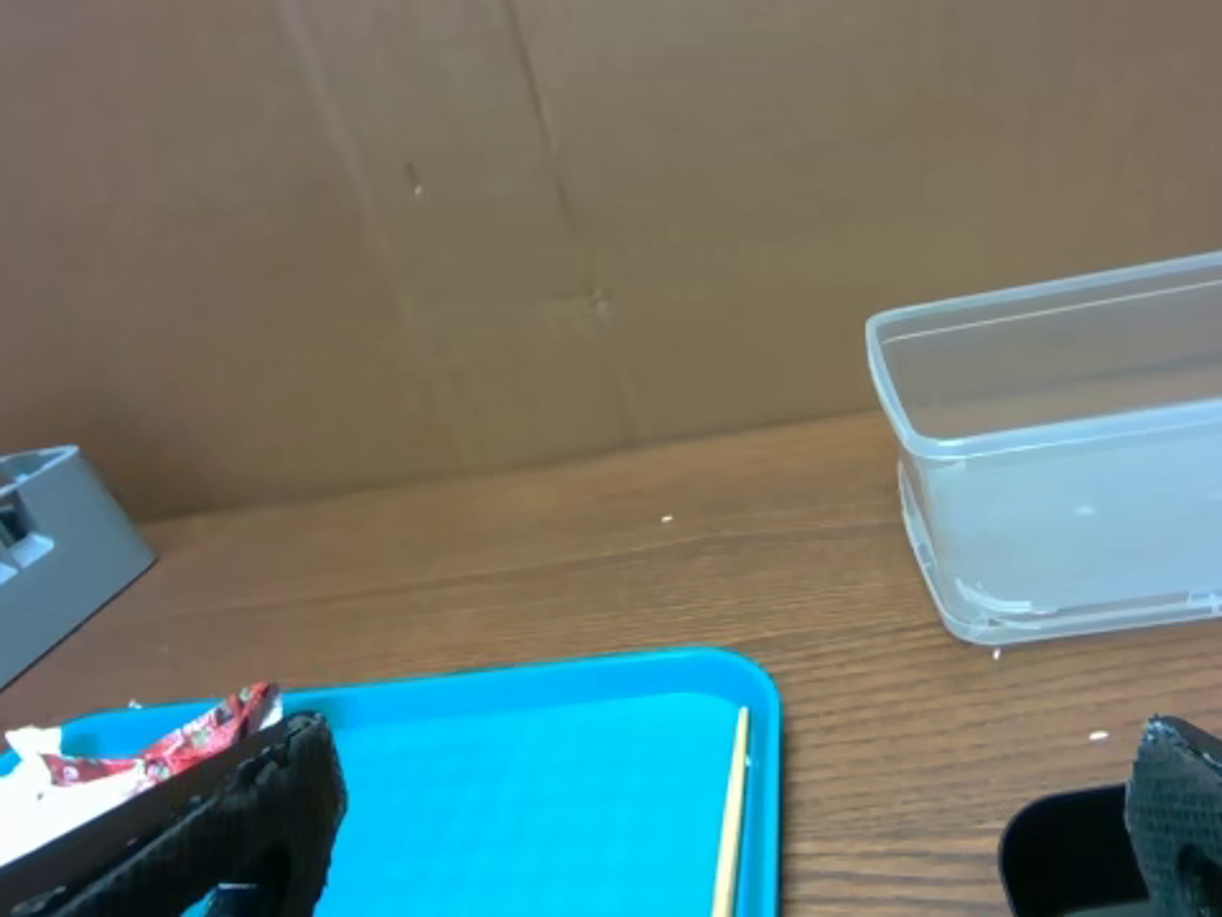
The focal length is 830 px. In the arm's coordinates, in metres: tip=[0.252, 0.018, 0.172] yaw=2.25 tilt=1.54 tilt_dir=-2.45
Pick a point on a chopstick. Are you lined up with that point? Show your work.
Chopstick: pixel (742, 729)
Going straight down, the gripper lands: below the picture
Error right in the picture ≈ -0.035 m
Error up in the picture ≈ 0.193 m
Picture right, in the arm's axes = (cos(yaw), sin(yaw)) = (cos(2.25), sin(2.25)) = (-0.628, 0.778)
Picture up, in the arm's axes = (-sin(yaw), cos(yaw)) = (-0.778, -0.628)
Move = error right × picture right + error up × picture up = -0.035 × (-0.628, 0.778) + 0.193 × (-0.778, -0.628) = (-0.128, -0.148) m
Target = tip + move = (0.252, 0.018) + (-0.128, -0.148) = (0.124, -0.130) m
Distance to move = √((-0.128)² + (-0.148)²) = 0.196 m
Lined up (within 0.02 m)? 0.196 ≥ 0.02, so no
